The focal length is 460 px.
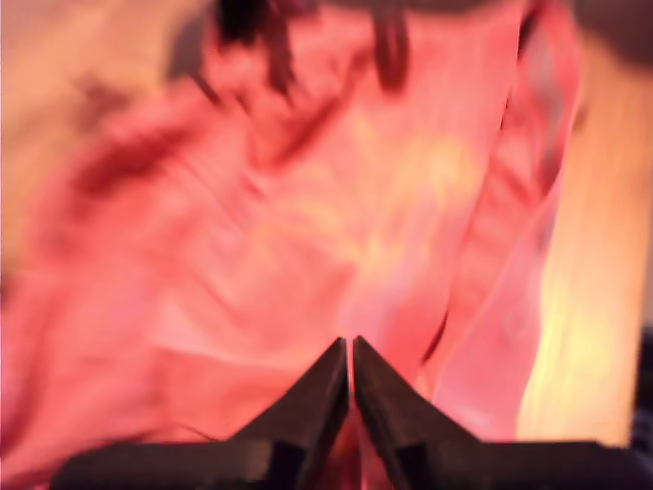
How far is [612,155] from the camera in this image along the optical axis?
227mm

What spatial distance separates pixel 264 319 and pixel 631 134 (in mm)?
202

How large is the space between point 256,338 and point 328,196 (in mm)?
82

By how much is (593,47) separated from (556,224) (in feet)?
0.383

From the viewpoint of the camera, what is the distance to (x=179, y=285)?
22.9 cm

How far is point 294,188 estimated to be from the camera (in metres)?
0.245

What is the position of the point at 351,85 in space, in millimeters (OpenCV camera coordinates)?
(7, -94, 257)

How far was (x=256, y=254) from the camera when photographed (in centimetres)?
23.1

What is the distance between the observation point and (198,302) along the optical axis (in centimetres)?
22.4

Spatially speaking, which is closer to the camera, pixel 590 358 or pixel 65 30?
pixel 590 358

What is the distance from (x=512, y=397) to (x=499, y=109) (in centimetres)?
15.0

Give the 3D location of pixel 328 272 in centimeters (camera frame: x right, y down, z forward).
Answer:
(-0.5, 0.9, 22.2)

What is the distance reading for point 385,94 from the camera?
10.13 inches

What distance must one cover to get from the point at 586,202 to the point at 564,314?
0.191ft

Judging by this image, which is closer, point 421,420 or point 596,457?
point 596,457

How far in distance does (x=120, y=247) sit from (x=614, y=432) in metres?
0.237

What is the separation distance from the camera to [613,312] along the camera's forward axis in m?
0.193

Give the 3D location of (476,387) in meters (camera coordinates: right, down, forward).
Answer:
(0.056, 0.054, 0.187)

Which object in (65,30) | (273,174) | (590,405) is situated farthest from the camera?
(65,30)

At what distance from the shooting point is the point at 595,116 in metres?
0.239

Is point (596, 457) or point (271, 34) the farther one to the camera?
point (271, 34)

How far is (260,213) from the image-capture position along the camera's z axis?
0.241 metres

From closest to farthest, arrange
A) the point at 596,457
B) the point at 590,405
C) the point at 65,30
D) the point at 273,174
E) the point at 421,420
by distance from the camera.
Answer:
the point at 596,457
the point at 421,420
the point at 590,405
the point at 273,174
the point at 65,30
